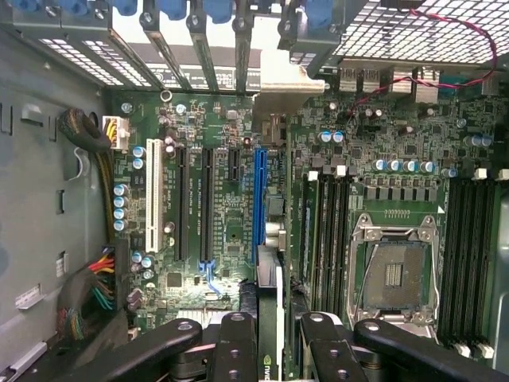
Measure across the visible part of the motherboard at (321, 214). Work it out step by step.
Physical size ≈ 31.0 cm
Edge pixels: (115, 206), (493, 222)
Size in the image = √((493 − 115)² + (222 − 206)²) = 378 px
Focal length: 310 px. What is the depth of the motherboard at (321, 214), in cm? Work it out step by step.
Distance from the camera = focal length × physical size ÷ size in the image = 310 × 31.0 ÷ 378 = 25.4 cm
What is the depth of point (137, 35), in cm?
14.7
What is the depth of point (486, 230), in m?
0.26
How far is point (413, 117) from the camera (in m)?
0.25
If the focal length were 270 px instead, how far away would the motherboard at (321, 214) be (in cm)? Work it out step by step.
Distance from the camera = focal length × physical size ÷ size in the image = 270 × 31.0 ÷ 378 = 22.1 cm
